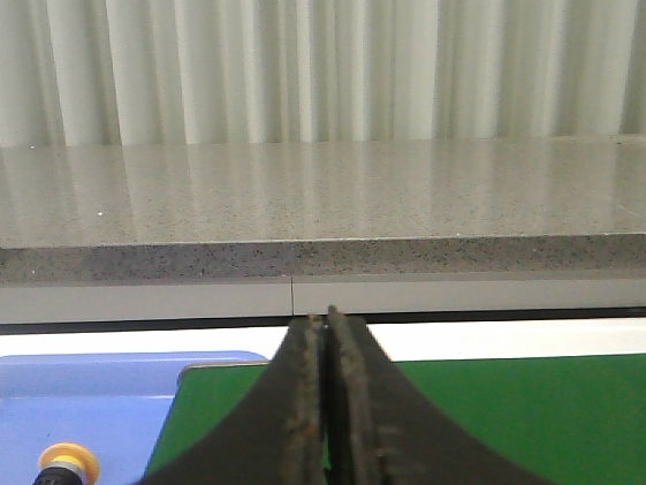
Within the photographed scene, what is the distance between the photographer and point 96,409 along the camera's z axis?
1.539 feet

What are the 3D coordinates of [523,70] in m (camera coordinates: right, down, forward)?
(0.373, -0.320, 1.049)

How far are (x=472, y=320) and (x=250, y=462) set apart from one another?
56.6 centimetres

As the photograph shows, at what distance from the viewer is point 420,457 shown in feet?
0.23

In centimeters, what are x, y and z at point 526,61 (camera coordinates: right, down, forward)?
(37.8, -33.5, 104.3)

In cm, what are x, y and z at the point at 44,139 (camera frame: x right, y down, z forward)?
(-56.3, -20.7, 114.4)

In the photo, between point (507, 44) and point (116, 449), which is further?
point (507, 44)

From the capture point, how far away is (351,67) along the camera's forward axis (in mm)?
1058

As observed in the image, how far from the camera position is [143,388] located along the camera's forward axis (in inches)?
18.96

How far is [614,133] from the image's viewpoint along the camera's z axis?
108.2 cm

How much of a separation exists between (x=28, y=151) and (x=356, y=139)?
2.088 ft

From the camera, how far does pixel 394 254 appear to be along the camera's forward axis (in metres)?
0.57

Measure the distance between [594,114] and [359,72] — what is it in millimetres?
447

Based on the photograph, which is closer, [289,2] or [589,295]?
[589,295]

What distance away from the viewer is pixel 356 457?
0.257ft

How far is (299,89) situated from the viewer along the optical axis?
3.538ft

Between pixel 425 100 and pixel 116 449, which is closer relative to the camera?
pixel 116 449

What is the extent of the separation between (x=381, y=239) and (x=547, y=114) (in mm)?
650

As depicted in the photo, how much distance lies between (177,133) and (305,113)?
26.6 cm

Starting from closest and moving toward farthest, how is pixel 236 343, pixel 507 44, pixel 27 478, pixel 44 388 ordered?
pixel 27 478 → pixel 44 388 → pixel 236 343 → pixel 507 44

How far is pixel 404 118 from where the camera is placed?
1091mm

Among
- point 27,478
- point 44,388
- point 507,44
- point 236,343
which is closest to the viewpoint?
point 27,478

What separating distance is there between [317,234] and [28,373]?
288 millimetres
